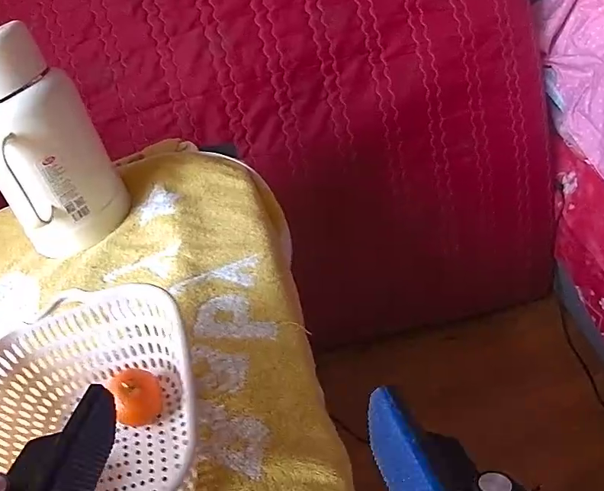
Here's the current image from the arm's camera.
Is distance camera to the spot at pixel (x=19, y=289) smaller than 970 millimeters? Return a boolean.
true

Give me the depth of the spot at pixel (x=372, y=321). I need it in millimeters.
1127 millimeters

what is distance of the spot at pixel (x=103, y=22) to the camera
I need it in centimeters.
79.4 centimeters

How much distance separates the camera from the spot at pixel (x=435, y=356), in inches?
43.1 inches

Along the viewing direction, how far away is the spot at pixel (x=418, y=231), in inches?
40.7 inches

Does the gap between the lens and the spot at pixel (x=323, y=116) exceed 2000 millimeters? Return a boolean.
false

